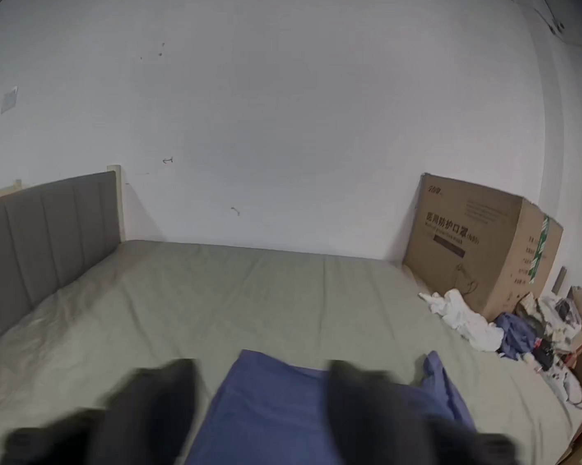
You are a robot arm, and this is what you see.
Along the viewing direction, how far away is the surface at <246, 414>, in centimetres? As far as I can tell, the surface at <246, 414> is 30.8 centimetres from the camera.
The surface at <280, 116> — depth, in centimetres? The z-distance from the camera to the surface at <280, 116> is 97.0 centimetres.
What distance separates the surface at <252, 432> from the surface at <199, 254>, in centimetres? In the real scene, the surface at <252, 432> and the surface at <199, 254> are separated by 78.4 centimetres, point to point.
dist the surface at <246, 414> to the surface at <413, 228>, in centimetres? As the crow flies, the surface at <246, 414> to the surface at <413, 228> is 119.5 centimetres.
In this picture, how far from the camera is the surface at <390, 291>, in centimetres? The range from the camera to the surface at <390, 291> is 85.2 centimetres.
